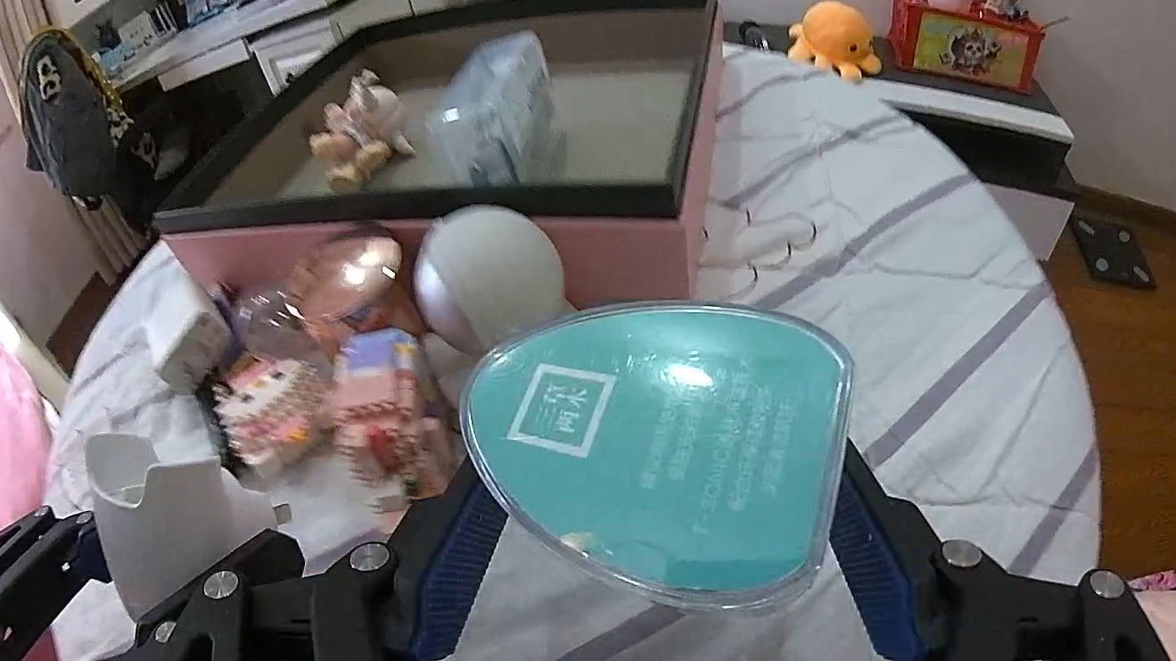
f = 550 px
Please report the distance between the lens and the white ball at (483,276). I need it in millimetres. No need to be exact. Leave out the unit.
139
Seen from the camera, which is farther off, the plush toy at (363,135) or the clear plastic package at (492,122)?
plush toy
